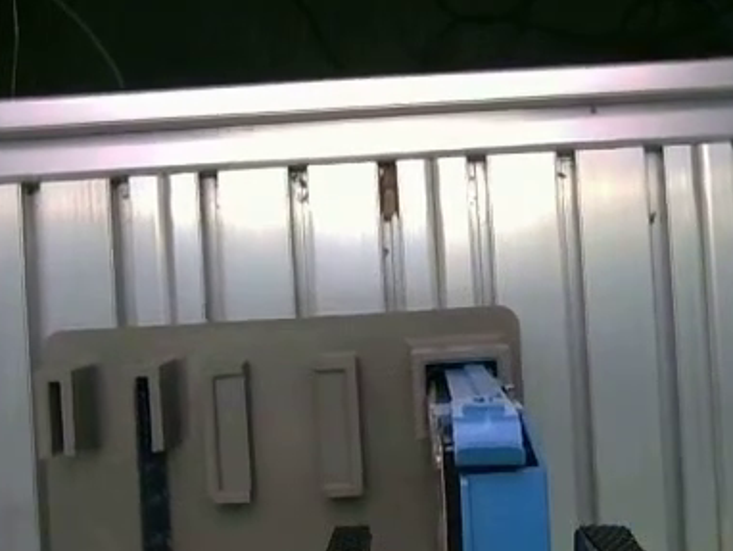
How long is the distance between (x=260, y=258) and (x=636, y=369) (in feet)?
0.57

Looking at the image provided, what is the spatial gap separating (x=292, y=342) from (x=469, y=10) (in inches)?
36.40

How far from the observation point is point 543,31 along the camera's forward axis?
3.683 feet

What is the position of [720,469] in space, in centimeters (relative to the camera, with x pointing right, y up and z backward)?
(15.8, -8.7, -32.8)

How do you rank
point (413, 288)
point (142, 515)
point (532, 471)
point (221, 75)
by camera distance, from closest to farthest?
point (532, 471), point (142, 515), point (413, 288), point (221, 75)

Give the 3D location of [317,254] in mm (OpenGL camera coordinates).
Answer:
(-21, 9, -340)

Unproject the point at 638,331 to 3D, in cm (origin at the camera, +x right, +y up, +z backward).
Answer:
(12.1, -2.5, -33.1)

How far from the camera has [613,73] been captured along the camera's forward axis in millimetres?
330

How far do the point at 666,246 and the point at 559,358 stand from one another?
0.07 meters

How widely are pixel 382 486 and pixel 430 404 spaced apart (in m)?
0.07

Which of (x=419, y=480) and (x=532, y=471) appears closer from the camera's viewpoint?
(x=532, y=471)

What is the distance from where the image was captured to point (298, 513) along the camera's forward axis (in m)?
0.33

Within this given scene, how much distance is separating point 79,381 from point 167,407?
0.04 metres

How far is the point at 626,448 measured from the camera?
33.0 centimetres

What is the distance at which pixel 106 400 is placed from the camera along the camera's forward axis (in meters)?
0.34

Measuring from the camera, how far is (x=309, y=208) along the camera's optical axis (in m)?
0.34

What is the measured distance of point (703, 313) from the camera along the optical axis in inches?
12.93

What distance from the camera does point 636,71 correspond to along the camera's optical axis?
1.081ft

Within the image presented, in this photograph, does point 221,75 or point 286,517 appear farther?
point 221,75

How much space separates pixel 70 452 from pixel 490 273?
0.19m

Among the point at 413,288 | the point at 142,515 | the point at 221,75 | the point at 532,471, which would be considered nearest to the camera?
the point at 532,471

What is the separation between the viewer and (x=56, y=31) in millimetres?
1187

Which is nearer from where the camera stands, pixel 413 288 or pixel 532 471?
pixel 532 471
